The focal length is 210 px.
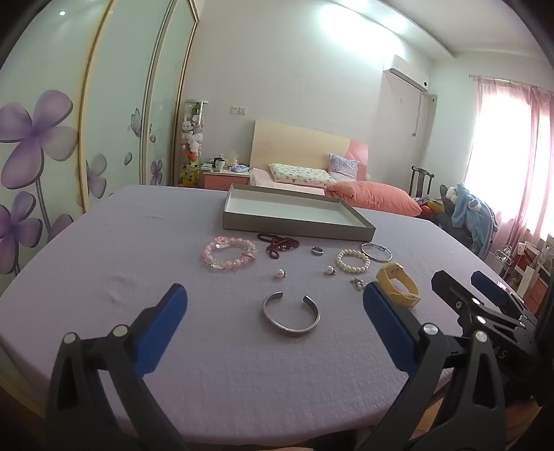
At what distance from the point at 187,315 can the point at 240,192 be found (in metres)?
0.411

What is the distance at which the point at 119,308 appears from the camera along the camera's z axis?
17.8 centimetres

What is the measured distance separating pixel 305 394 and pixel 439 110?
12.214 ft

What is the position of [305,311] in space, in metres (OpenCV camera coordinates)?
(0.035, 0.102, 0.242)

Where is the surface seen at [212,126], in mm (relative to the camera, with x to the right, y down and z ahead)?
(-711, -1111, 2103)

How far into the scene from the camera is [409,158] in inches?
106.88

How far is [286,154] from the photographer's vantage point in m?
2.335

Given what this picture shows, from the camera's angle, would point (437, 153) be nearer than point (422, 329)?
No

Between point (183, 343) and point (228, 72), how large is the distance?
2.523 meters

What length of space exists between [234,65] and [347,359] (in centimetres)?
259.7

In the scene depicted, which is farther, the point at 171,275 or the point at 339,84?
the point at 339,84

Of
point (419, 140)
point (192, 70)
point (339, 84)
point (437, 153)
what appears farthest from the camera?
point (419, 140)

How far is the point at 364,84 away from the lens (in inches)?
84.41

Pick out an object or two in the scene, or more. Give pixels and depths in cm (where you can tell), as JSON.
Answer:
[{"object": "yellow watch", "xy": [398, 283]}, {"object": "ring", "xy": [318, 250]}, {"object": "pearl bracelet", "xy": [353, 261]}, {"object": "pink bead bracelet", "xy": [229, 258]}, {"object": "orange pillow", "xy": [374, 198], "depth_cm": 141.1}, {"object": "thin silver bangle", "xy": [376, 252]}]

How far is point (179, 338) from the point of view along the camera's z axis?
0.173 meters

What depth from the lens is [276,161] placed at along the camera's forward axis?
2.349 meters

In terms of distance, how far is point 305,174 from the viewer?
2127 millimetres

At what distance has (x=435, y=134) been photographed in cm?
232.8
